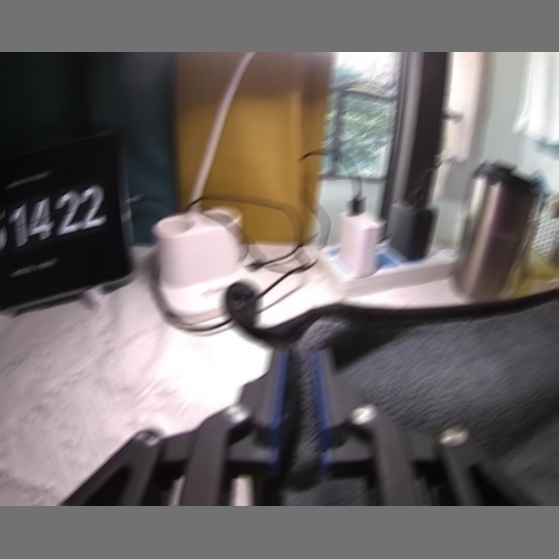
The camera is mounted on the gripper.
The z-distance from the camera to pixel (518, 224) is twenty-four centimetres.
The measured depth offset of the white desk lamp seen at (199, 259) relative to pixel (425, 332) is fifteen centimetres.
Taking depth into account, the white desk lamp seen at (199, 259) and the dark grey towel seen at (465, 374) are twenty-five centimetres apart.
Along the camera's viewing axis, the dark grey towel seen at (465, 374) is twelve centimetres out.
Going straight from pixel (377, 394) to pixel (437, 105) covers forty-eight centimetres.
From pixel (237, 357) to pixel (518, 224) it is thirty-two centimetres.
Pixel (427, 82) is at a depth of thirty-five centimetres.
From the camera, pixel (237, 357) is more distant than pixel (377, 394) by eleven centimetres.
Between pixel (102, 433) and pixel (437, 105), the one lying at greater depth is pixel (437, 105).
